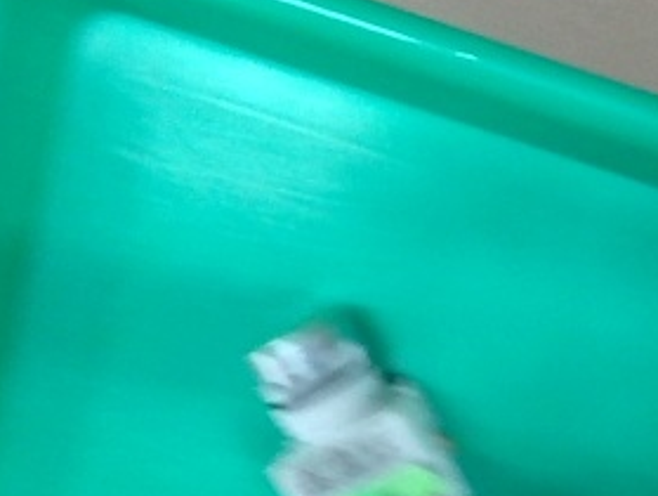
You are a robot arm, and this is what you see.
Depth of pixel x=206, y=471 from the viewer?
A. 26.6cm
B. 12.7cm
A. 26.6cm
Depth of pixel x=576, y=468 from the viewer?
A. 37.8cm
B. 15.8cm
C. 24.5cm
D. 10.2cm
C. 24.5cm
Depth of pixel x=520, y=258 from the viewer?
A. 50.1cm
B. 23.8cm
B. 23.8cm
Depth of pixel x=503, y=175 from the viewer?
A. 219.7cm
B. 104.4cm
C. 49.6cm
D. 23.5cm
D. 23.5cm
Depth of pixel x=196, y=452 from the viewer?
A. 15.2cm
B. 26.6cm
B. 26.6cm
